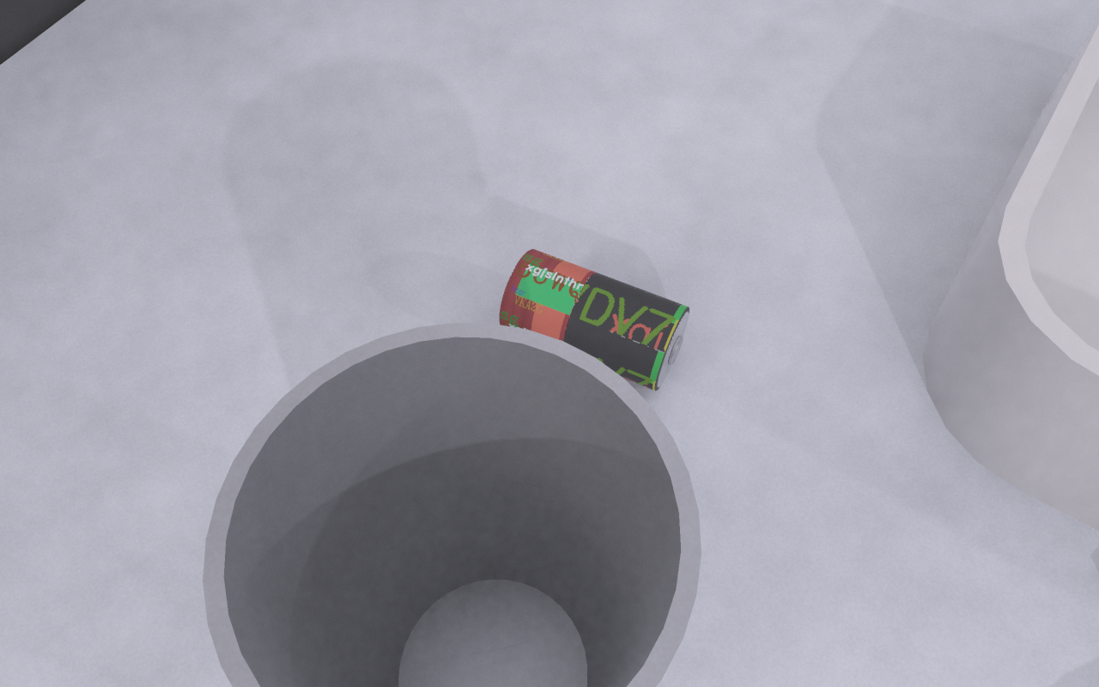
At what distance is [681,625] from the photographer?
123 millimetres

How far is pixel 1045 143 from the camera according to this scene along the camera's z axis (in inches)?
9.35

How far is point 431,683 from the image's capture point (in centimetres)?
21.0

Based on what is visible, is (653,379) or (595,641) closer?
(595,641)

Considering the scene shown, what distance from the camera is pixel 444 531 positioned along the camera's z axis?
19.9 centimetres

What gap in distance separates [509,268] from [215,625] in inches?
6.95

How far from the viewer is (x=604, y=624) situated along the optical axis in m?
0.19

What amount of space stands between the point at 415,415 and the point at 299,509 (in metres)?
0.03

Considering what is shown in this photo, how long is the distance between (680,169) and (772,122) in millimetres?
43

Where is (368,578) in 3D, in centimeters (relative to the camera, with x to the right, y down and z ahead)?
(-3.9, 5.0, 18.6)

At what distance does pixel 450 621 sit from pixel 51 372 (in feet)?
0.48

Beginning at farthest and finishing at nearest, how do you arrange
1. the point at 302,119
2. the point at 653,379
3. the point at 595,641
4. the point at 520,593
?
the point at 302,119 > the point at 653,379 > the point at 520,593 > the point at 595,641

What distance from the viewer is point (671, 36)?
1.138 feet

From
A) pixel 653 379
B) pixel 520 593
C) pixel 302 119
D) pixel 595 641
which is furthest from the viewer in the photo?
pixel 302 119

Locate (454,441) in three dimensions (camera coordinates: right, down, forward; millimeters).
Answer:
(-19, 20, 174)

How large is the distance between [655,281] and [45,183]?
21.6 cm

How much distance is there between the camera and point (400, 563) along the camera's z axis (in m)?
0.20

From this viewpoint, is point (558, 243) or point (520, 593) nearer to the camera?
point (520, 593)

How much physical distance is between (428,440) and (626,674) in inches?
2.31

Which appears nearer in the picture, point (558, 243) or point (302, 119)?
point (558, 243)

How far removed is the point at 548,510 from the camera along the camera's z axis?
0.618 ft

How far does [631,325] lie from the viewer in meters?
0.24

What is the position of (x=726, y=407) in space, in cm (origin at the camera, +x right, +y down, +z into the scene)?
(5.2, 1.9, 25.5)
